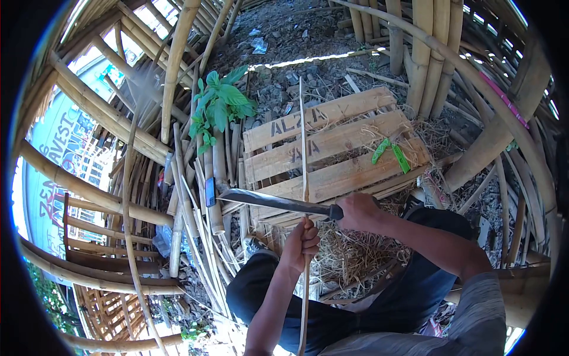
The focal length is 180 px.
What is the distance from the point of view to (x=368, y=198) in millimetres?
393

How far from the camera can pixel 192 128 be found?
3.718 ft

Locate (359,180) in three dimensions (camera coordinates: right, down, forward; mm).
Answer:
(199, 15, 503)

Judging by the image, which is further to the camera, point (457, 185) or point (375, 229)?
point (457, 185)

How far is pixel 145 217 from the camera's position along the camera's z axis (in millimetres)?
897

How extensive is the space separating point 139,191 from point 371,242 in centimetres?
177.6

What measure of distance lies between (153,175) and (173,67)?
1160mm

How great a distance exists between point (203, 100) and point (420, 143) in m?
1.29

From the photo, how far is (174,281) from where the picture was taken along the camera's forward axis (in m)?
0.94

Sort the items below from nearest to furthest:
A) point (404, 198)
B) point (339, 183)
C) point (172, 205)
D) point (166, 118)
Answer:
1. point (339, 183)
2. point (404, 198)
3. point (166, 118)
4. point (172, 205)

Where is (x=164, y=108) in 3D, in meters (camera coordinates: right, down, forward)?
(-0.725, -0.378, 0.807)

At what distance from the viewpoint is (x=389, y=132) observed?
523mm

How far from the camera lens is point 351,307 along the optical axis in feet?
1.62

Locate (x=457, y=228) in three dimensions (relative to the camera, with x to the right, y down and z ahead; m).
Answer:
(0.382, 0.122, 0.269)

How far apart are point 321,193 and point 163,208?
4.642ft

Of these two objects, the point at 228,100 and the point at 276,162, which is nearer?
the point at 276,162

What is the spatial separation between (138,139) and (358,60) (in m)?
1.81

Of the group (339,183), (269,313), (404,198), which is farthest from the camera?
(404,198)

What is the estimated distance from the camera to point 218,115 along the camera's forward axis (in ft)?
3.42

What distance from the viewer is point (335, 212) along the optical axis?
0.40 m

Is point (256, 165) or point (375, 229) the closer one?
point (375, 229)

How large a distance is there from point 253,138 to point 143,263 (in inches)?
64.20

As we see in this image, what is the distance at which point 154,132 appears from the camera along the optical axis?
4.047 feet
